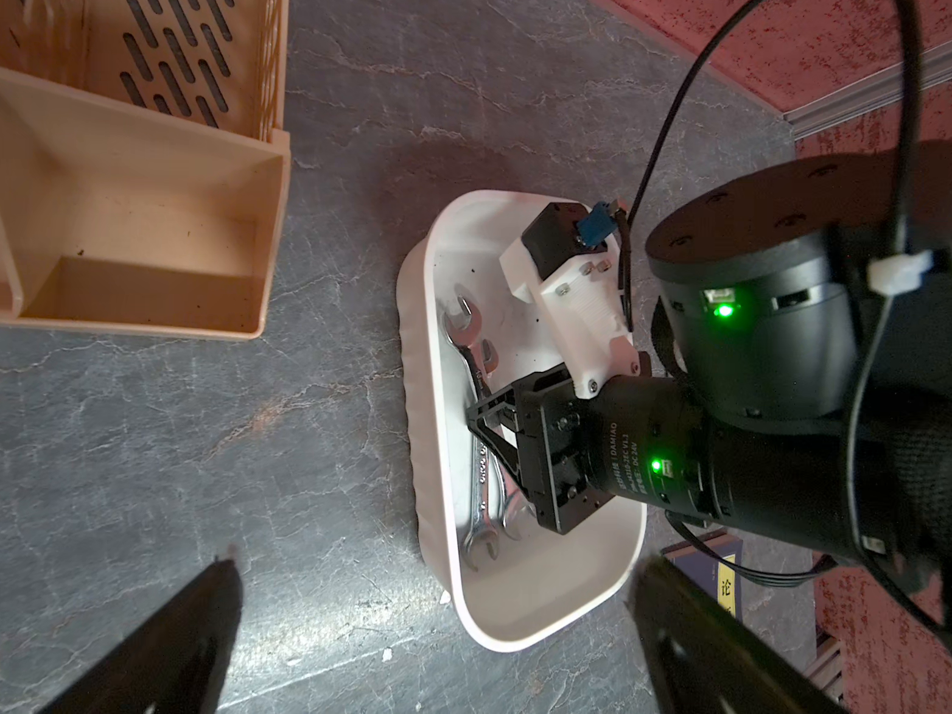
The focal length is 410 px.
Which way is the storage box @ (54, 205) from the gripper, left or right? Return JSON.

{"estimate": "left"}

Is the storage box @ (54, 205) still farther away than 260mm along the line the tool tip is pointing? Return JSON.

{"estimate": false}

